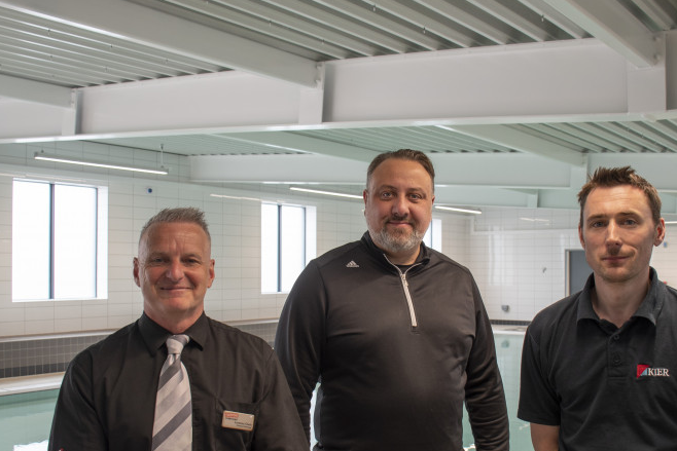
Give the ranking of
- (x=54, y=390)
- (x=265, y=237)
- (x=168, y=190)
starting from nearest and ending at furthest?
(x=54, y=390)
(x=168, y=190)
(x=265, y=237)

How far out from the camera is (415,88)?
551 centimetres

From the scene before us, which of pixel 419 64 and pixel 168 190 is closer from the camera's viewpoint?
pixel 419 64

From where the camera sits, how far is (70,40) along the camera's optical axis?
5604 millimetres

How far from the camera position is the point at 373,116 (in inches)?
222

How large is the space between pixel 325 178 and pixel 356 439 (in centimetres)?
891

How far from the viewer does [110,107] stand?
23.6 ft

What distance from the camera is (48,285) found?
38.1ft

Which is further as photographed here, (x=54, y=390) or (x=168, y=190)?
(x=168, y=190)

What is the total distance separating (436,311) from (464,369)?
24cm

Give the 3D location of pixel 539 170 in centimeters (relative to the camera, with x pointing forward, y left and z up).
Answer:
(975, -282, 78)

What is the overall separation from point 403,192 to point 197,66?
178 inches

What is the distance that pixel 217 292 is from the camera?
1381 centimetres

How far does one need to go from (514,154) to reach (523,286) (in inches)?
473

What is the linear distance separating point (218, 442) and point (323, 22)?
12.0 feet

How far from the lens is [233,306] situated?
14.2 metres

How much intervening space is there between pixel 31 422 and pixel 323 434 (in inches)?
275

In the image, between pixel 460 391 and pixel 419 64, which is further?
pixel 419 64

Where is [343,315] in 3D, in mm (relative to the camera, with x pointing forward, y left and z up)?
(2058, -14, -268)

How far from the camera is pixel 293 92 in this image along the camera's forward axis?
6100 mm

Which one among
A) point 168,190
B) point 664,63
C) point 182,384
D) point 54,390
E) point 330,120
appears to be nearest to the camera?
point 182,384

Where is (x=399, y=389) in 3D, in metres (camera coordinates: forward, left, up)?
(2.00, -0.18, -0.48)

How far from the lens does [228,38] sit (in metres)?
5.21
